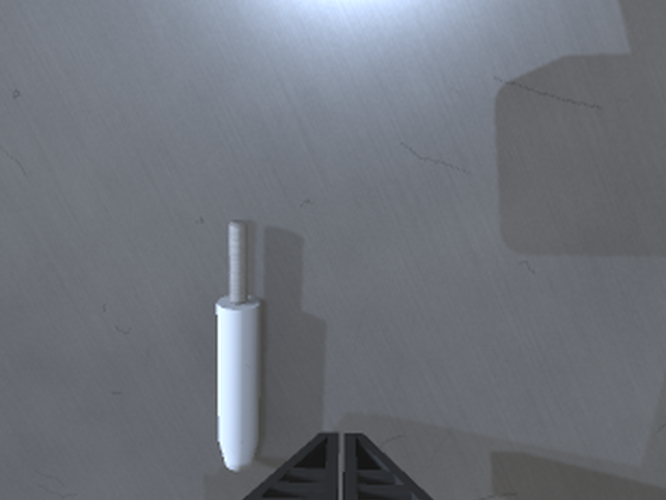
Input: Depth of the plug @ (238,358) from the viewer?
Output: 6.9 inches
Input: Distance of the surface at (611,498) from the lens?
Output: 7.1 inches
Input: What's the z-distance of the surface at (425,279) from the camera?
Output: 6.8 inches
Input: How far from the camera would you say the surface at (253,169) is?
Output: 6.8 inches
